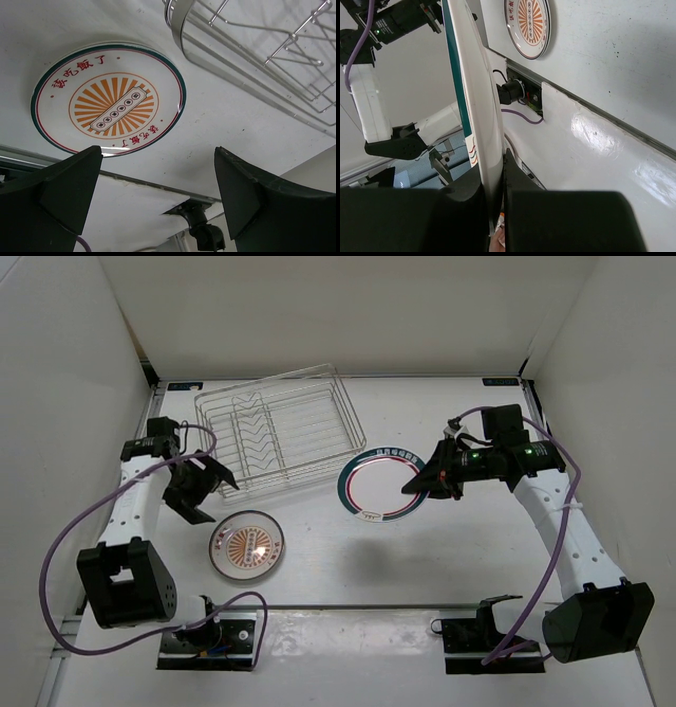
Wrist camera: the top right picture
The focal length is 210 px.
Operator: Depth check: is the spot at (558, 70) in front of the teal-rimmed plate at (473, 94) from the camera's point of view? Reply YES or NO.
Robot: NO
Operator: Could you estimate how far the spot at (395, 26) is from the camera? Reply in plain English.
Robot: The spot at (395, 26) is at a depth of 42.0 cm.
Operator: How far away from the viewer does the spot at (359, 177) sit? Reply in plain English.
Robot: The range from the camera to the spot at (359, 177) is 83.4 cm.
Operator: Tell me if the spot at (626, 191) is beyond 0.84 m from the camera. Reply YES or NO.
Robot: NO
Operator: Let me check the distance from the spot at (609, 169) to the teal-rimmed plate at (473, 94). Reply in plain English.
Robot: The direct distance between the spot at (609, 169) and the teal-rimmed plate at (473, 94) works out to 44.0 cm.
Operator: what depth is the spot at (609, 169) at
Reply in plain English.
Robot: The distance between the lens and the spot at (609, 169) is 44.5 cm.
